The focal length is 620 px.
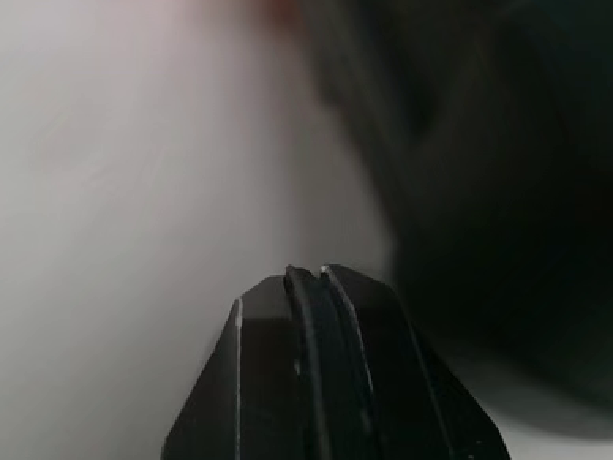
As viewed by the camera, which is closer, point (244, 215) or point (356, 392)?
point (356, 392)

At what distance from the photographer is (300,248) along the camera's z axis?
102 millimetres

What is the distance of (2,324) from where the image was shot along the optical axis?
0.098 meters

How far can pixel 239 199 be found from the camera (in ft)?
0.354

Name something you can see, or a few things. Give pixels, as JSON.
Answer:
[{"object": "case", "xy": [556, 76]}]

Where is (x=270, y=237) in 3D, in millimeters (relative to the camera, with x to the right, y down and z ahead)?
(-6, 1, 104)

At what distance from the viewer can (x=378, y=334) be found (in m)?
0.071

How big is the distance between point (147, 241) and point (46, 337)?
22 millimetres

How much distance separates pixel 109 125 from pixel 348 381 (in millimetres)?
73

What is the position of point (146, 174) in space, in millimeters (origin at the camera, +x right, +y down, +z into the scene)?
(-29, -10, 111)

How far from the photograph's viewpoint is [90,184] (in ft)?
0.354

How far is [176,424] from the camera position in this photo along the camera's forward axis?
0.208 ft

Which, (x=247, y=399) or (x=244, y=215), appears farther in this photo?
(x=244, y=215)

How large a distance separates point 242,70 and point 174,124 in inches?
0.69

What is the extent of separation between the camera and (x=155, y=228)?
10.6 cm

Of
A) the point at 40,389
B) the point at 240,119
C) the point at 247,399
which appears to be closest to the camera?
the point at 247,399

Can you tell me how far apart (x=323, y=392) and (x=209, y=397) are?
0.039 feet

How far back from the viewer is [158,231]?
0.105 m
